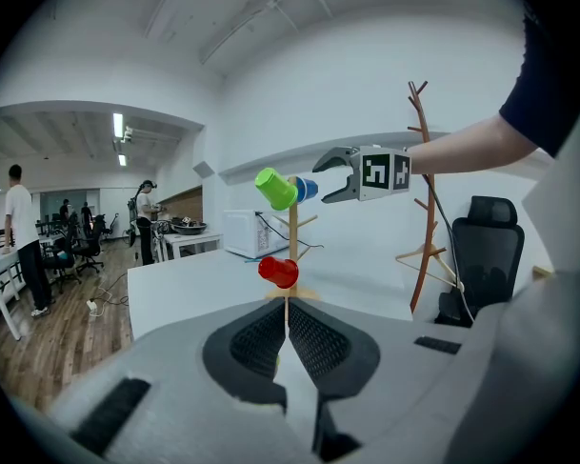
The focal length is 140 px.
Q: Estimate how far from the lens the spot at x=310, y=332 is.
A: Close to 8.3 cm.
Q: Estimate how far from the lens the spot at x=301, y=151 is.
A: Close to 105.8 cm.
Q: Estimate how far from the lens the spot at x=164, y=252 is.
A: Close to 154.6 cm.
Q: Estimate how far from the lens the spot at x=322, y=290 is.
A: Close to 44.6 cm.
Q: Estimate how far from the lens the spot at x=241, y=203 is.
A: Close to 162.2 cm.
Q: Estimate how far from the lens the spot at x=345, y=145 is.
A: Close to 88.7 cm.
